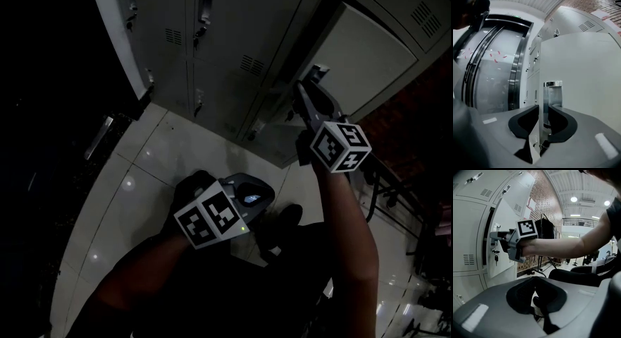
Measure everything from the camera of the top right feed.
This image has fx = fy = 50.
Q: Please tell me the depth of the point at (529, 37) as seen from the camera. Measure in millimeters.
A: 900
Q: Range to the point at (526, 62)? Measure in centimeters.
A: 79.6
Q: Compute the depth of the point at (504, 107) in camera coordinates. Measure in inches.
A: 28.7
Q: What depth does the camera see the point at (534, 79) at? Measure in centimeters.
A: 48.6
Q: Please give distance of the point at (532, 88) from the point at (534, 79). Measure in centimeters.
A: 9.2
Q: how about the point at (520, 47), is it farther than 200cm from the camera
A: No.
